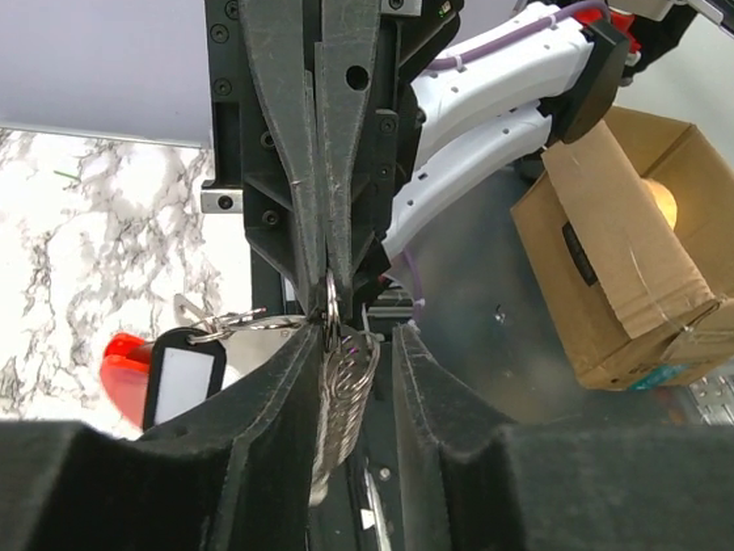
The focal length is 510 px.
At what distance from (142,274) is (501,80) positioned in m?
0.396

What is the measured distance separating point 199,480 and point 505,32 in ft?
1.329

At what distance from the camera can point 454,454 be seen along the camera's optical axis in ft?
0.133

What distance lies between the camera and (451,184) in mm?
446

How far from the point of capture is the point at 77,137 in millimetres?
622

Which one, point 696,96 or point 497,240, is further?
point 696,96

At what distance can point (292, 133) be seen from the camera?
0.158 meters

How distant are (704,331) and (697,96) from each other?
191.3cm

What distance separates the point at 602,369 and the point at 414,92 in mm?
396

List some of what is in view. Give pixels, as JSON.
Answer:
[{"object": "red clip", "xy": [123, 371]}, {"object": "dark white-faced tag", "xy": [185, 379]}, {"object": "silver chain", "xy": [344, 388]}]

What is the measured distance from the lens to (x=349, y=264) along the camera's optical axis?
0.146 m

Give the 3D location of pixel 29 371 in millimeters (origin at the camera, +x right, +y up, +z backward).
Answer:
(-293, -84, -448)

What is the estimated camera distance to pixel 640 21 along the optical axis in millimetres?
1248

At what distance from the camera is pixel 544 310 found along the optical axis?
66.0cm

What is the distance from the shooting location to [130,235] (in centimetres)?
55.9

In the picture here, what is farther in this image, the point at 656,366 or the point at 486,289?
the point at 486,289

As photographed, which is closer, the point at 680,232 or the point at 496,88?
the point at 496,88

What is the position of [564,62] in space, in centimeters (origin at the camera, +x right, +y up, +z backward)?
(15.2, 16.4, -38.8)
